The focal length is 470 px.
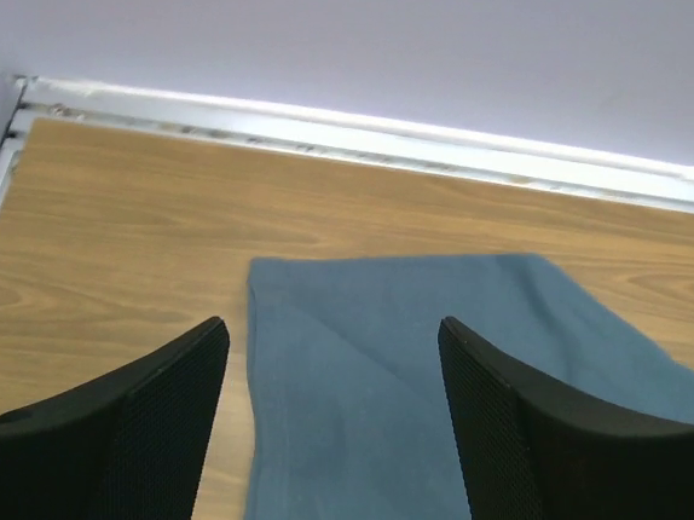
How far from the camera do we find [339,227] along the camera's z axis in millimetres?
382

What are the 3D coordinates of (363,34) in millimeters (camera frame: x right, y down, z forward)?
(11, -151, 318)

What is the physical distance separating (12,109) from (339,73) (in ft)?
1.011

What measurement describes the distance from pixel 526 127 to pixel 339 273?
194mm

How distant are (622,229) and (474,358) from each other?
13.33 inches

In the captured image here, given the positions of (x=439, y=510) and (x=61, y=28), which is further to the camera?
(x=61, y=28)

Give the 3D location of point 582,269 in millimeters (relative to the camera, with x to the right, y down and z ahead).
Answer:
(187, 7, 373)

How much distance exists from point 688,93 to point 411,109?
19.2cm

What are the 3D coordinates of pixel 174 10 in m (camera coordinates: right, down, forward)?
(-0.118, -0.171, 0.326)

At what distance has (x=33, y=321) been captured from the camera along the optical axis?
36.0 centimetres

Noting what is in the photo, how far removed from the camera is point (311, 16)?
311 millimetres

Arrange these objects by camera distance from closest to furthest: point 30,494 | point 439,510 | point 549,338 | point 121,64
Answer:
point 30,494 → point 439,510 → point 549,338 → point 121,64

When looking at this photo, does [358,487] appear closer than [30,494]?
No

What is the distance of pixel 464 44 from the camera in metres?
0.311

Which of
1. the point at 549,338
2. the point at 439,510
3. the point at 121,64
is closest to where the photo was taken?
the point at 439,510

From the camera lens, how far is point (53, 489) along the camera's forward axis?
6.4 centimetres

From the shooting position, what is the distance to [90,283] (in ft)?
1.209

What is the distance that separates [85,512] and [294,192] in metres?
0.333

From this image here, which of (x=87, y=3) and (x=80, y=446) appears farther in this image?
(x=87, y=3)

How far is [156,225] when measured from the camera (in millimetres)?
382

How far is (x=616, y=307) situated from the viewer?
364 mm

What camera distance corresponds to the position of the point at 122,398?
0.084 metres

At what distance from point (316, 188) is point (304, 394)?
165 millimetres
